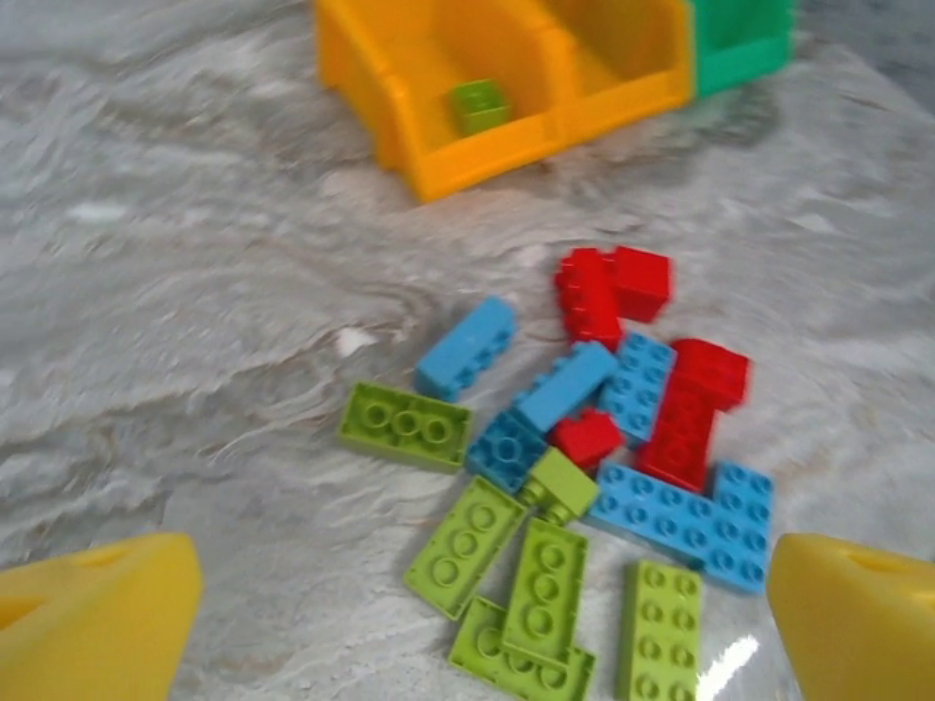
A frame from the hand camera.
Q: From the camera's view, which way would the lime green brick at (x=395, y=424) have to be slid to move it toward the gripper, right or left?
A: Right
Q: A scanner reads this picture one horizontal line at a time, beginning with the bottom line. Which of the blue brick at (x=469, y=349) or the lime green lego at (x=446, y=573) does it reach first?
A: The lime green lego
